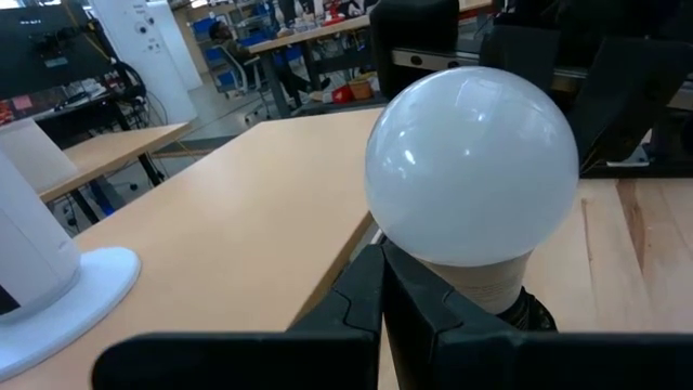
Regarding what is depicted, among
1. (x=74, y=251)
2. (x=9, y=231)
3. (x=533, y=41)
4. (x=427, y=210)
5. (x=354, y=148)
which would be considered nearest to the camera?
(x=427, y=210)

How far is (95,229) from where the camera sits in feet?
2.83

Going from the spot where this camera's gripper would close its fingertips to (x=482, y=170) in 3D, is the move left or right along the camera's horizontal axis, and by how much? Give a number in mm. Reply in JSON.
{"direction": "right", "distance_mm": 30}

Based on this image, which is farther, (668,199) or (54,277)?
(54,277)

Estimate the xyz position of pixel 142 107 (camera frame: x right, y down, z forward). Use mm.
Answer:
(-1440, -628, 2417)

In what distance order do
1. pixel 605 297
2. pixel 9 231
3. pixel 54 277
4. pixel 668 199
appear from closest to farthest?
pixel 605 297 < pixel 668 199 < pixel 9 231 < pixel 54 277

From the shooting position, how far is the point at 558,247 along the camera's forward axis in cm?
43.6

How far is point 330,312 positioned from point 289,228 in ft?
1.91

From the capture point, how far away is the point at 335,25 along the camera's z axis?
226.4 cm

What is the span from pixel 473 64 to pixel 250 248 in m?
0.51

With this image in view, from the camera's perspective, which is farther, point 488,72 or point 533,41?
point 533,41

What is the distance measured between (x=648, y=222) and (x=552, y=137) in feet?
1.48

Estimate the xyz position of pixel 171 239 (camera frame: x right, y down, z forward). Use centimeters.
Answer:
(-36.2, 8.5, 71.0)

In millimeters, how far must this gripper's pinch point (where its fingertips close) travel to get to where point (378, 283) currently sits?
33

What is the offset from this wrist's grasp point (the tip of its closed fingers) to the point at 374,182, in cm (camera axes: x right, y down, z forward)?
(-0.2, -2.4, 1.0)

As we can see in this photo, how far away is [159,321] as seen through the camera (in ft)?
1.64

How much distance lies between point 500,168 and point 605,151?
0.08 m

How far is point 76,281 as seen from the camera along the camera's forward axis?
60.7 cm

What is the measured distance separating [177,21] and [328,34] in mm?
4149

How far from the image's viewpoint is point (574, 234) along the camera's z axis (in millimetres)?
447

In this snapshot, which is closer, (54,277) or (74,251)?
(54,277)

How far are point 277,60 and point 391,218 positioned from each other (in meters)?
3.41

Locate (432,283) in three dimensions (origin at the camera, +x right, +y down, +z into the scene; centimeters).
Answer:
(1.8, 1.9, 7.7)

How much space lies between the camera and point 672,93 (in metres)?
0.13

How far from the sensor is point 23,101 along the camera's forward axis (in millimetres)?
1925

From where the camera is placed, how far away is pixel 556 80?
0.15m

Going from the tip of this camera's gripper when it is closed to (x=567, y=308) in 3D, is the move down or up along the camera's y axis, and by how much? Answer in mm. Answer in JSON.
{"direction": "down", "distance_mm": 95}
